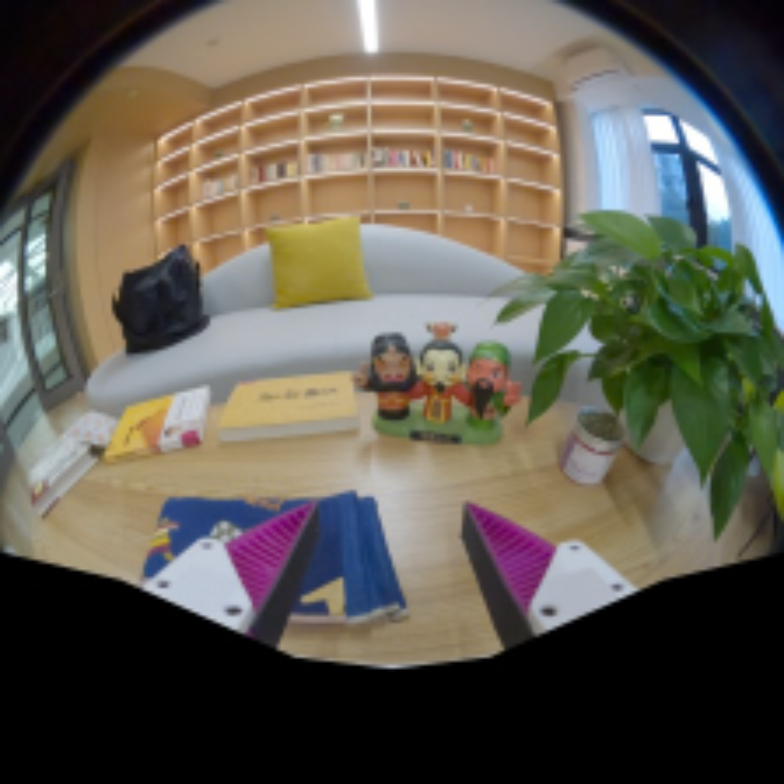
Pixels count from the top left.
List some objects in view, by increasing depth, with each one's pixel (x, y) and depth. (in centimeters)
blue folded cloth: [348, 579], 22.4 cm
small tin can: [596, 435], 29.0 cm
colorful figurine: [491, 393], 36.2 cm
colorful figurine: [439, 365], 36.6 cm
colorful figurine: [390, 372], 37.8 cm
yellow book: [169, 421], 39.5 cm
yellow book: [320, 404], 42.8 cm
black leather bag: [159, 306], 79.7 cm
yellow pillow: [313, 264], 113.8 cm
light gray sofa: [418, 278], 130.9 cm

